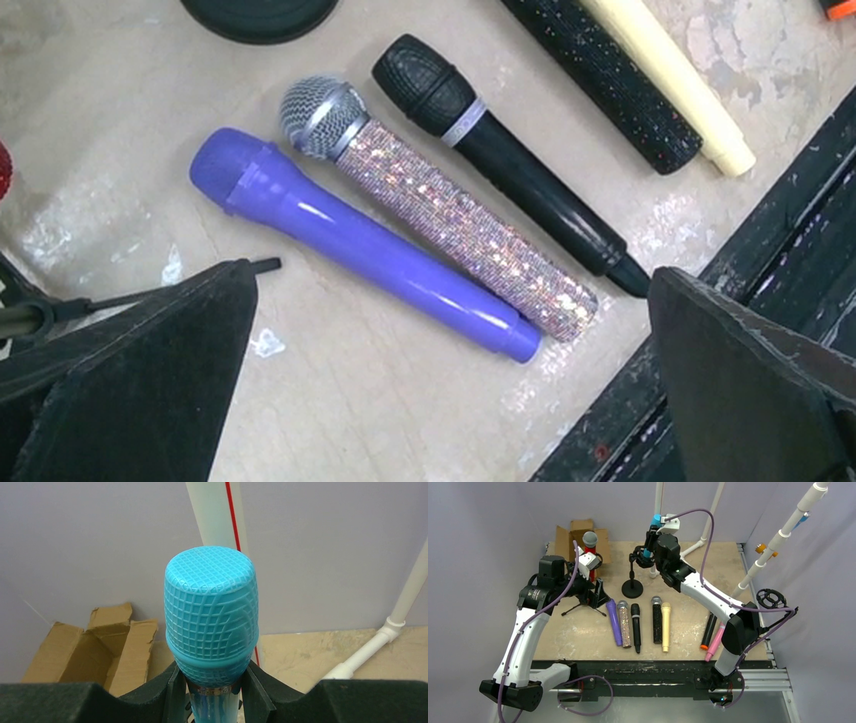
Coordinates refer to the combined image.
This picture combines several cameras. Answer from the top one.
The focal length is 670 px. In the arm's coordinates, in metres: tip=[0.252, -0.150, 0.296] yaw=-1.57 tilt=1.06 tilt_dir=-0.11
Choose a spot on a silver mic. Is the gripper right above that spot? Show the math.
Silver mic: pixel (461, 228)
Spot straight below the gripper: (376, 294)
Gap right in the image ≈ 0.047 m
Gap up in the image ≈ 0.040 m
Image right, in the arm's axes = (cos(yaw), sin(yaw)) = (cos(-1.57), sin(-1.57)) = (0.001, -1.000)
Image up, in the arm's axes = (-sin(yaw), cos(yaw)) = (1.000, 0.001)
Move = gap right × image right + gap up × image up = 0.047 × (0.001, -1.000) + 0.040 × (1.000, 0.001) = (0.040, -0.047) m
Goal = tip + move = (0.252, -0.150) + (0.040, -0.047) = (0.292, -0.197) m
Distance to move = √(0.040² + (-0.047)²) = 0.062 m
Lined up (within 0.02 m)? 0.062 ≥ 0.02, so no
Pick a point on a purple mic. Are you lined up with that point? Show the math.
Purple mic: pixel (370, 253)
Spot straight below the gripper: (376, 294)
Gap right in the image ≈ -0.007 m
Gap up in the image ≈ 0.024 m
Image right, in the arm's axes = (cos(yaw), sin(yaw)) = (cos(-1.57), sin(-1.57)) = (0.001, -1.000)
Image up, in the arm's axes = (-sin(yaw), cos(yaw)) = (1.000, 0.001)
Move = gap right × image right + gap up × image up = -0.007 × (0.001, -1.000) + 0.024 × (1.000, 0.001) = (0.024, 0.007) m
Goal = tip + move = (0.252, -0.150) + (0.024, 0.007) = (0.276, -0.143) m
Distance to move = √(0.024² + 0.007²) = 0.025 m
Lined up (within 0.02 m)? 0.025 ≥ 0.02, so no
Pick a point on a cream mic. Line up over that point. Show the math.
Cream mic: pixel (646, 32)
Spot straight below the gripper: (376, 294)
Gap right in the image ≈ 0.174 m
Gap up in the image ≈ 0.179 m
Image right, in the arm's axes = (cos(yaw), sin(yaw)) = (cos(-1.57), sin(-1.57)) = (0.001, -1.000)
Image up, in the arm's axes = (-sin(yaw), cos(yaw)) = (1.000, 0.001)
Move = gap right × image right + gap up × image up = 0.174 × (0.001, -1.000) + 0.179 × (1.000, 0.001) = (0.179, -0.174) m
Goal = tip + move = (0.252, -0.150) + (0.179, -0.174) = (0.431, -0.324) m
Distance to move = √(0.179² + (-0.174)²) = 0.250 m
Lined up to begin with (within 0.02 m)? 0.250 ≥ 0.02, so no
